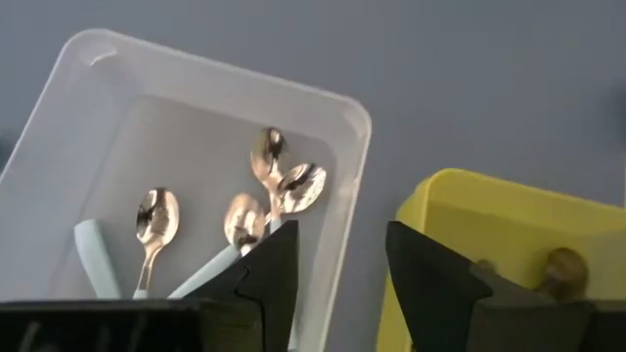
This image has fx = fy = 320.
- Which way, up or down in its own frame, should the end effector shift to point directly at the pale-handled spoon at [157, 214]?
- down
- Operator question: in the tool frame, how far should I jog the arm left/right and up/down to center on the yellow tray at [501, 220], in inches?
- right: 5.6 inches and down: 2.6 inches
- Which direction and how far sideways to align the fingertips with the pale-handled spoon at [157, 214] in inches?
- left: 4.9 inches
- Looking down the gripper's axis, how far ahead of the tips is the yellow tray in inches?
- about 5.4 inches
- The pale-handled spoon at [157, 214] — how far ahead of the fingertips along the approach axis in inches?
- about 4.3 inches
